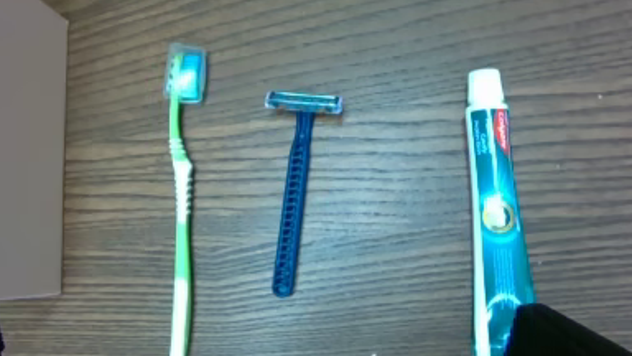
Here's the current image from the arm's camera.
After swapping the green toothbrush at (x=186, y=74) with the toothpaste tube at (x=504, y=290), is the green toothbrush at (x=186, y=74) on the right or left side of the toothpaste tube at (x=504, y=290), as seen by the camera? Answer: right
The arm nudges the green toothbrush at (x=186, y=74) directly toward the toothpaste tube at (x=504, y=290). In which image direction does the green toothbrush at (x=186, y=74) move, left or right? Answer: right
